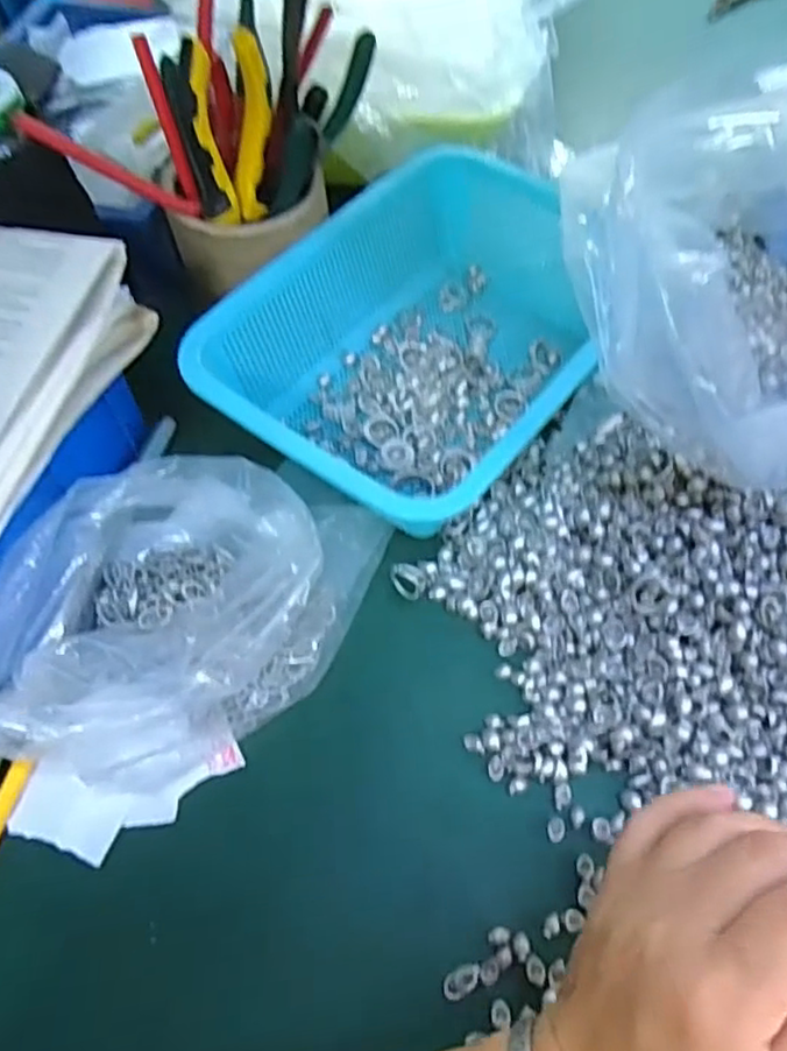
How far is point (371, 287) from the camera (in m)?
0.428
